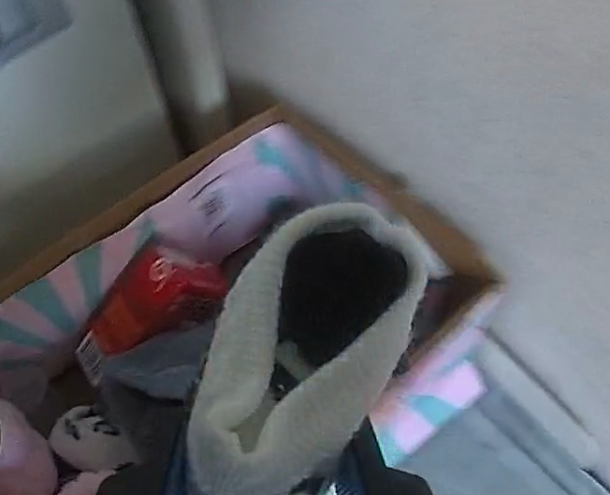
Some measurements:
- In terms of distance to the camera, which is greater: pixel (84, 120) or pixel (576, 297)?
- Pixel (84, 120)
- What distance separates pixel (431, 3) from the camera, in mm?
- Roughly 200 millimeters
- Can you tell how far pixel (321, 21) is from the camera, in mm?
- Roughly 258 millimeters
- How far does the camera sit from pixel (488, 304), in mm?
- Roughly 255 millimeters
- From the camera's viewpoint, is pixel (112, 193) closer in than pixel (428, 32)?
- No
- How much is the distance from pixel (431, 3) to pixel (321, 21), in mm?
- Roughly 72 millimeters
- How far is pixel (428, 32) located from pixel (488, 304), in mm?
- Roughly 123 millimeters
